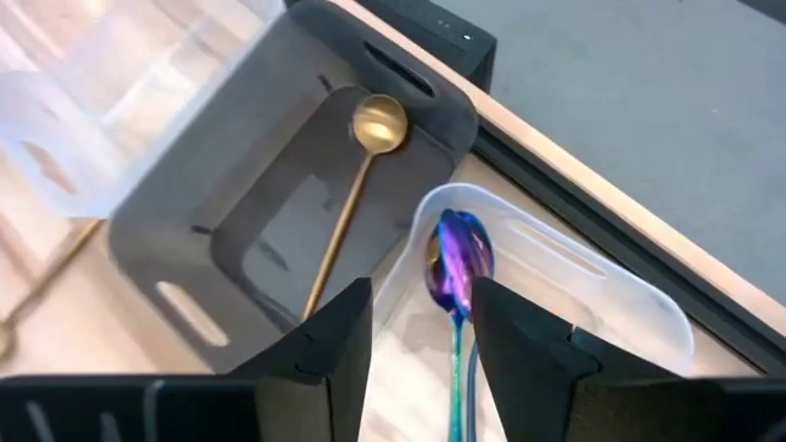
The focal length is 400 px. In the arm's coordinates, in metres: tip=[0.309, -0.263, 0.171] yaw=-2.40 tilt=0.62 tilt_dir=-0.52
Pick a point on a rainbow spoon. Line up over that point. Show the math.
Rainbow spoon: at (457, 275)
Spot straight below the gripper: (451, 303)
Offset right in the picture ≈ 0.004 m
Offset up in the picture ≈ 0.016 m
Picture right, in the arm's axes = (cos(yaw), sin(yaw)) = (cos(-2.40), sin(-2.40)) = (-0.737, -0.675)
Picture up, in the arm's axes = (-sin(yaw), cos(yaw)) = (0.675, -0.737)
Move = offset right × picture right + offset up × picture up = 0.004 × (-0.737, -0.675) + 0.016 × (0.675, -0.737) = (0.008, -0.014) m
New position = tip + move = (0.309, -0.263) + (0.008, -0.014) = (0.317, -0.277) m
Distance to move = √(0.008² + (-0.014)²) = 0.016 m
Lined up before the move (within 0.02 m)? 0.016 < 0.02, so yes
